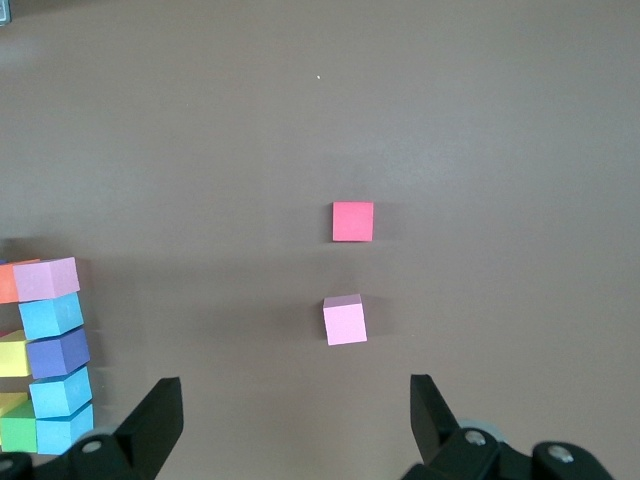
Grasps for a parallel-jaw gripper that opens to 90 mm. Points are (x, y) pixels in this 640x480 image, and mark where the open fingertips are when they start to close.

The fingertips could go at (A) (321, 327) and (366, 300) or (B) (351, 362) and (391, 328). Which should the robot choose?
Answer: A

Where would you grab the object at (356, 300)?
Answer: [[320, 321], [369, 314]]

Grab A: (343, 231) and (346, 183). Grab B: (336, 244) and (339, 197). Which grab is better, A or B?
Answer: B

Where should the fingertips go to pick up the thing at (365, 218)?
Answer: [[327, 220], [376, 220]]

